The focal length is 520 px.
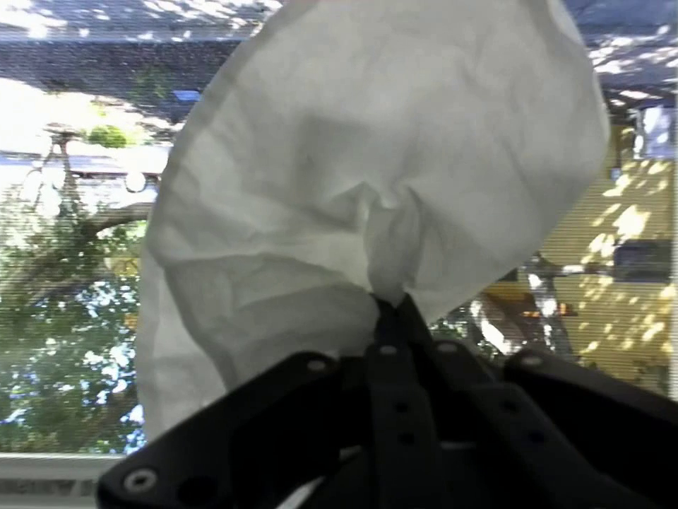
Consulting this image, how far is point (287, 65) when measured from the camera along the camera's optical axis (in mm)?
157

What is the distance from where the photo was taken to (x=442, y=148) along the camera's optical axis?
0.533 ft

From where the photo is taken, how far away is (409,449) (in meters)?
0.085

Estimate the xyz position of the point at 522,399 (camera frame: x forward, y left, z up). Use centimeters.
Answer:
(10.1, -3.5, -2.8)

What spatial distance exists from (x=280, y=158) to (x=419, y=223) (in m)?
0.048

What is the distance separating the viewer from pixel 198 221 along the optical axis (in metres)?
0.158

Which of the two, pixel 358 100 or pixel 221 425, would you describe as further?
pixel 358 100

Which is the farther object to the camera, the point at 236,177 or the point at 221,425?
the point at 236,177

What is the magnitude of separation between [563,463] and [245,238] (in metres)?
0.108

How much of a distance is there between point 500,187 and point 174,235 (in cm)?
10.4

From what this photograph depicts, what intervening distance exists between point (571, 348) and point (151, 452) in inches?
21.60

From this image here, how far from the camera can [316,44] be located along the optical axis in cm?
15.8

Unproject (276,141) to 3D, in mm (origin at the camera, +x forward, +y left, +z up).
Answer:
(159, 19, 35)

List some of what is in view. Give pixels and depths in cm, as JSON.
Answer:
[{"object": "white tissue", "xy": [409, 120], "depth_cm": 16.0}]

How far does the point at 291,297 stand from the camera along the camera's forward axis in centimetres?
16.3

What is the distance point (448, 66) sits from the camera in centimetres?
16.1

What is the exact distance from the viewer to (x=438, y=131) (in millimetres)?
162

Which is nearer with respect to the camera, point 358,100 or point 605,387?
point 605,387
